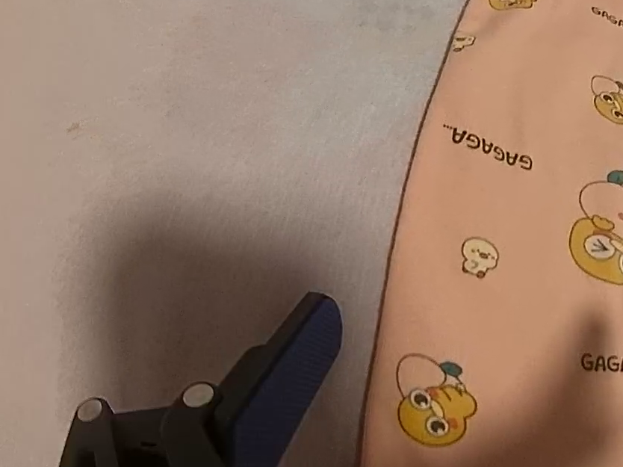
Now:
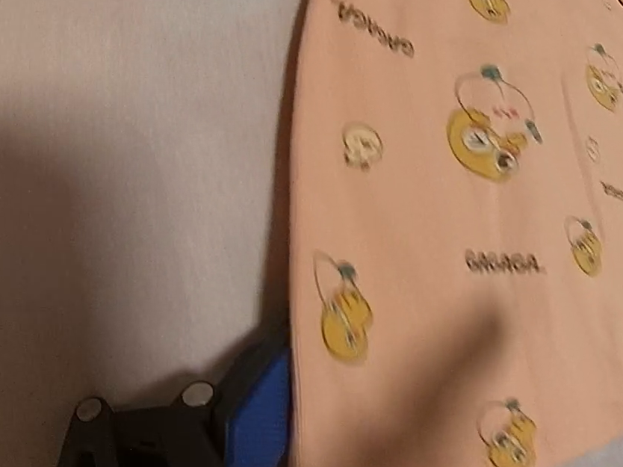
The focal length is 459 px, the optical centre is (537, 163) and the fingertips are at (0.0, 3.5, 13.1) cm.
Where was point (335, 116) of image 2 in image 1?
[450, 231]
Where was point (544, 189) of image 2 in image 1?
out of view
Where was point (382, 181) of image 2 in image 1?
[498, 290]
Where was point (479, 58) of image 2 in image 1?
[604, 164]
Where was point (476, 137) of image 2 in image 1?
[599, 243]
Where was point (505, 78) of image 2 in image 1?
out of view
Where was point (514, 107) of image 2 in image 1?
out of view
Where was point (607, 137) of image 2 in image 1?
out of view
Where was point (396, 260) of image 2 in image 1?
[509, 362]
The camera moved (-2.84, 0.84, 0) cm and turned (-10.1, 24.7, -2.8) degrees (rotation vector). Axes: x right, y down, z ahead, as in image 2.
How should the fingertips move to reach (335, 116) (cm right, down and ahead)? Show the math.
Match in image 1: (450, 231)
Lens distortion: too large to triangulate
Estimated depth ≈ 11.8 cm
Right of the camera ≈ -5.6 cm
Down from the camera ≈ -1.3 cm
From the fingertips = (right, down, depth) - fingertips = (-5.6, -1.3, 11.8) - (0.0, 3.5, 13.1) = (-5.6, -4.8, -1.3) cm
Between the fingers? no
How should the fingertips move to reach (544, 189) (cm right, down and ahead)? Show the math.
Match in image 1: out of view, so can't triangulate
Estimated depth ≈ 18.9 cm
Right of the camera = (x - centre x) * depth / focal length = (544 - 537) * 18.9 / 459 = 0.3 cm
Down from the camera = (y - centre y) * depth / focal length = (189 - 163) * 18.9 / 459 = 1.1 cm
From the fingertips = (right, down, depth) - fingertips = (0.3, 1.1, 18.9) - (0.0, 3.5, 13.1) = (0.3, -2.4, 5.8) cm
Between the fingers? no
